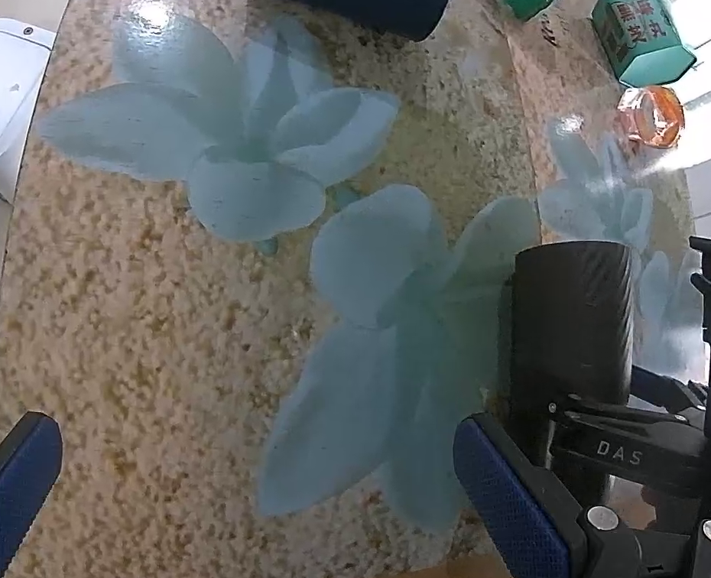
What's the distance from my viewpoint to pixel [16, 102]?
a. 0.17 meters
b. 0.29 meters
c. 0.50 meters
c
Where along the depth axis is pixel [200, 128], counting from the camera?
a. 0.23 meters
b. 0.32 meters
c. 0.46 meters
a
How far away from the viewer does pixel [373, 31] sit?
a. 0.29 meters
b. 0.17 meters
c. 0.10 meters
a
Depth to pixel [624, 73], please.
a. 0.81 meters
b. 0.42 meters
b
